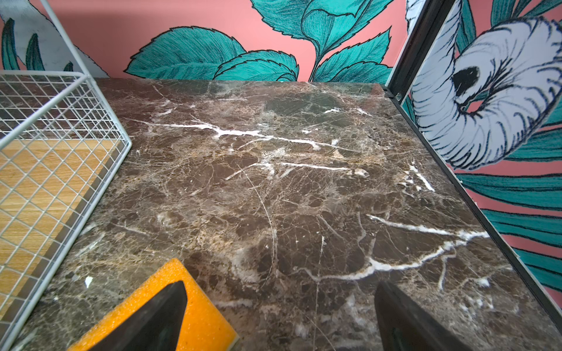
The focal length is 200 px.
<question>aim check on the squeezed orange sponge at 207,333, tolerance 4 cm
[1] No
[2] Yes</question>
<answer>1</answer>
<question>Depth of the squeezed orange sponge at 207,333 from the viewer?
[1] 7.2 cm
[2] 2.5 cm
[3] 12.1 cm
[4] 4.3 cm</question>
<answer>3</answer>
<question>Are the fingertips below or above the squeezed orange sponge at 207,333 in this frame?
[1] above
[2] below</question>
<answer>1</answer>
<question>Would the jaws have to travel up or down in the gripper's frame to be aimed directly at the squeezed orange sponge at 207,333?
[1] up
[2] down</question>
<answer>2</answer>
